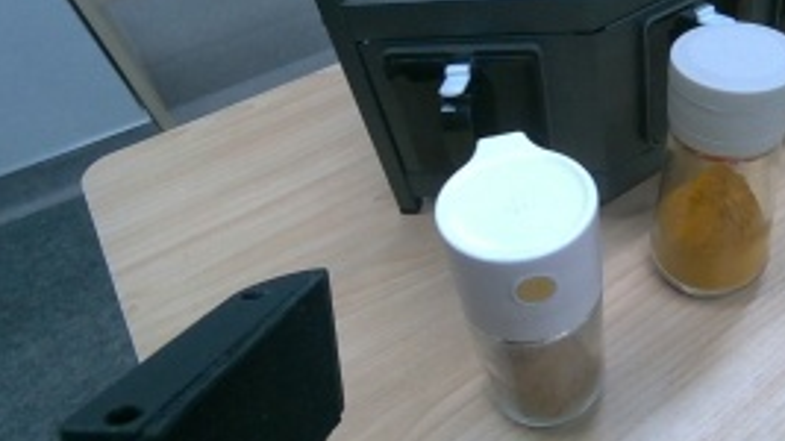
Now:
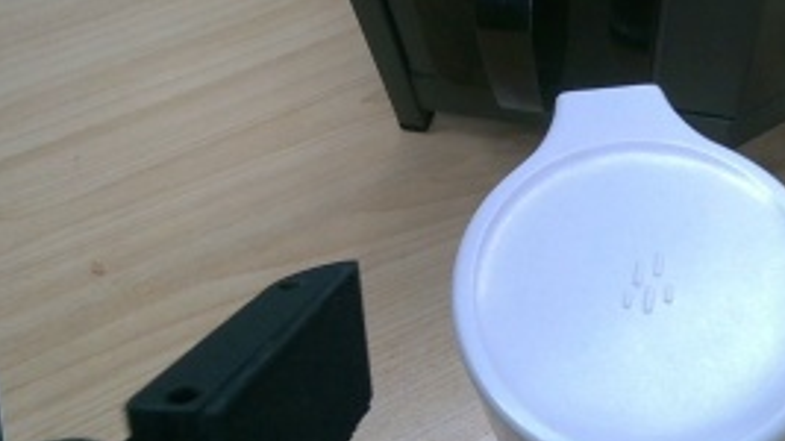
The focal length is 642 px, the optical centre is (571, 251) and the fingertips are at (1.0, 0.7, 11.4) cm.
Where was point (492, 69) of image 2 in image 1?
[453, 155]
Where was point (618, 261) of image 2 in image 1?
[505, 198]
